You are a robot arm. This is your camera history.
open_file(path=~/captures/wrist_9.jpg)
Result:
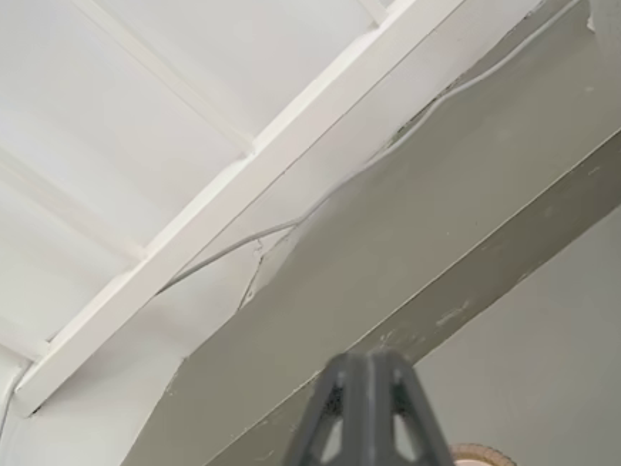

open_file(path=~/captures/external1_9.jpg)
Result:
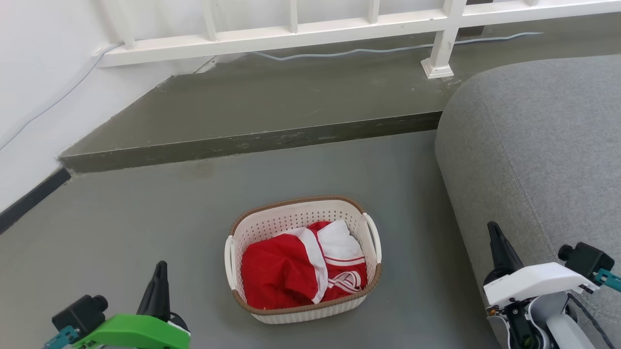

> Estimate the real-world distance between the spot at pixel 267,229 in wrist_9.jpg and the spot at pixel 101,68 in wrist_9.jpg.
32.5 cm
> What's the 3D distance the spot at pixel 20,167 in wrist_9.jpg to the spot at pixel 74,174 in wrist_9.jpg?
24.6 cm
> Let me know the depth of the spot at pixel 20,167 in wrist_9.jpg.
78.0 cm
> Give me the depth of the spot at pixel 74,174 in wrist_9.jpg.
102.4 cm
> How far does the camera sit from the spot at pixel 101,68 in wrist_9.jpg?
97.1 cm
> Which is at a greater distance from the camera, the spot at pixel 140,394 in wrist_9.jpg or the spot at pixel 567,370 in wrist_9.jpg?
the spot at pixel 140,394 in wrist_9.jpg
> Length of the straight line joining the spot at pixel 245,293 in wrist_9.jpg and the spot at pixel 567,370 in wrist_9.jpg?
60.9 cm
